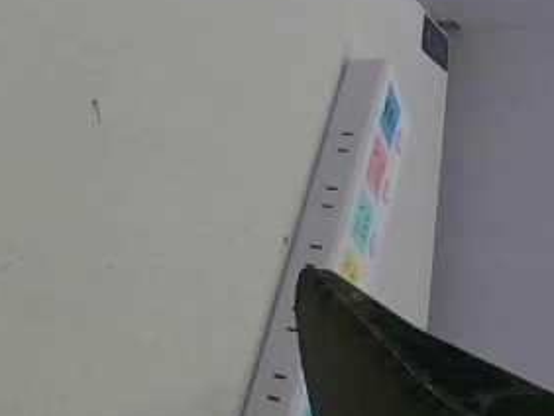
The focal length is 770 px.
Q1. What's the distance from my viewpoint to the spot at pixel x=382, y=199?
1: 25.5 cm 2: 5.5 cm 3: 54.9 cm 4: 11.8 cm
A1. 3

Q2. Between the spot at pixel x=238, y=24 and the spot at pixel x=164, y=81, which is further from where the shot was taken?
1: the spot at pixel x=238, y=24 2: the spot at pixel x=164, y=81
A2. 1

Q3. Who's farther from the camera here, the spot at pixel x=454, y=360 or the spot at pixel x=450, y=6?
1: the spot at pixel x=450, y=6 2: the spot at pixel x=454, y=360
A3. 1

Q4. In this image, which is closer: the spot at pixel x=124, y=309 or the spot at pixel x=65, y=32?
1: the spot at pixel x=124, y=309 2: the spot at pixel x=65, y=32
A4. 2

